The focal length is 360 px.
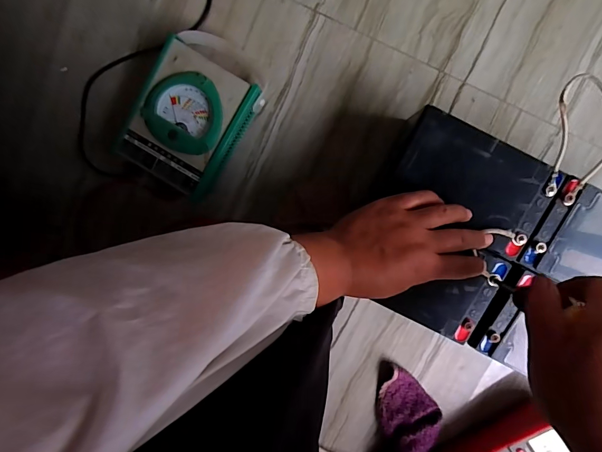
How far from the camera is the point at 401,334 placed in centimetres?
47.4

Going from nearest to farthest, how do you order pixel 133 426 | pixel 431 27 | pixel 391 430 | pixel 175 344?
pixel 133 426, pixel 175 344, pixel 431 27, pixel 391 430

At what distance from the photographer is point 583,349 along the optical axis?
8.95 inches

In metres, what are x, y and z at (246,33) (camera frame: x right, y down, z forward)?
(-0.066, -0.233, 0.430)

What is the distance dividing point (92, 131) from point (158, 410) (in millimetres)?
429

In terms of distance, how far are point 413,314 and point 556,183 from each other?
189 millimetres

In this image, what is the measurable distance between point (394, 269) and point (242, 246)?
0.14 m

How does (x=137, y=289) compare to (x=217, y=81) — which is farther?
(x=217, y=81)

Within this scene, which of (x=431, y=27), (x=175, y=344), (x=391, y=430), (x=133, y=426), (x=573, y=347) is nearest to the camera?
(x=133, y=426)

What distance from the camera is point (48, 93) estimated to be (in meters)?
0.46

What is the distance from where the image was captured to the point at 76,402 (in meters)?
0.12

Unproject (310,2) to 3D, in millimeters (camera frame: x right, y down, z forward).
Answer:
(12, -269, 428)

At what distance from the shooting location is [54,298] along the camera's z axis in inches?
5.57

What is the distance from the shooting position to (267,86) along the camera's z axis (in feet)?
1.44

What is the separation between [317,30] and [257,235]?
31.9cm

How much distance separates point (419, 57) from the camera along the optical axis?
1.402ft

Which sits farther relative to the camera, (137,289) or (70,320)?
(137,289)

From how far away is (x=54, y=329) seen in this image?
0.430 ft

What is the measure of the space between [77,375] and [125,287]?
4.1 centimetres

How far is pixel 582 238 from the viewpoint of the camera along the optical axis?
13.41 inches

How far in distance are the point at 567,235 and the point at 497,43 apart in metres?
0.24

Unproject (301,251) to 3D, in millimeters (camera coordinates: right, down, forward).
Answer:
(1, 18, 255)

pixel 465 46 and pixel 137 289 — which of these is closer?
pixel 137 289
